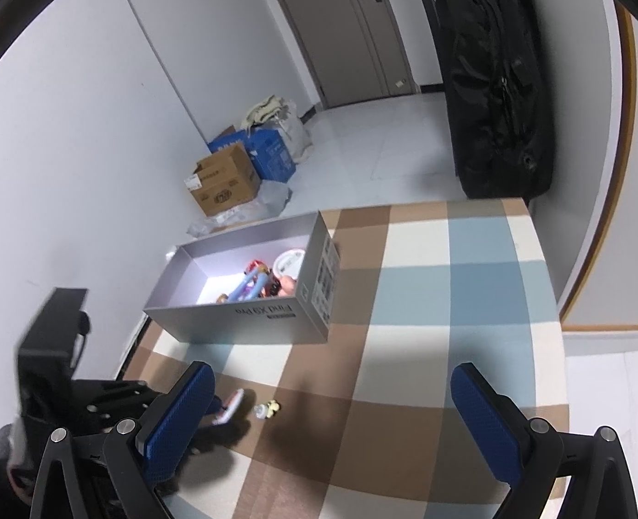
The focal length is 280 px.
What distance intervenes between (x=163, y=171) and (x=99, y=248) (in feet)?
1.440

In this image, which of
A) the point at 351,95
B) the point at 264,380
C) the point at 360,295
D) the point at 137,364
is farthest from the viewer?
the point at 351,95

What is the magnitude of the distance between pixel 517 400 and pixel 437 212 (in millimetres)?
205

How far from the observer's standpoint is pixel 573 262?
0.906 ft

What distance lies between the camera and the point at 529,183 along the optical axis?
1.081 feet

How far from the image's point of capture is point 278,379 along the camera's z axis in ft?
0.693

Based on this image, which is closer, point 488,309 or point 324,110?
point 488,309

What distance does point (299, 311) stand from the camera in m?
0.193

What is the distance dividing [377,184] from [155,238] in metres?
0.961

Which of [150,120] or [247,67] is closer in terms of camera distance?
[150,120]

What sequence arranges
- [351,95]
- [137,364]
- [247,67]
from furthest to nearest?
[351,95]
[247,67]
[137,364]

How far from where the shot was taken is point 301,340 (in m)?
0.224

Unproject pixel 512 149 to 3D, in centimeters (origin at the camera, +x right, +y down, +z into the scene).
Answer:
(27.0, -16.4, 31.3)

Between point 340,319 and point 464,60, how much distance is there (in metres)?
0.366

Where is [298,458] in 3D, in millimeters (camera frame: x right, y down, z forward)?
(-16, 134, 158)

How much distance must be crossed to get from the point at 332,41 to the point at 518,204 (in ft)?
7.907

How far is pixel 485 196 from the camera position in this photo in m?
0.414

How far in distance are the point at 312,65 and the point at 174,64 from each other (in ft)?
4.719

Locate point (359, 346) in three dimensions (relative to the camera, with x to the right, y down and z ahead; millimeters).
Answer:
(31, 66, 208)

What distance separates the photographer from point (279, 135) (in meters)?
1.380

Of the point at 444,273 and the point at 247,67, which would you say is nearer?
the point at 444,273

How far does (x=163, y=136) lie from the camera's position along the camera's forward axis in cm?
104.7

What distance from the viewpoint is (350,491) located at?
0.429 feet
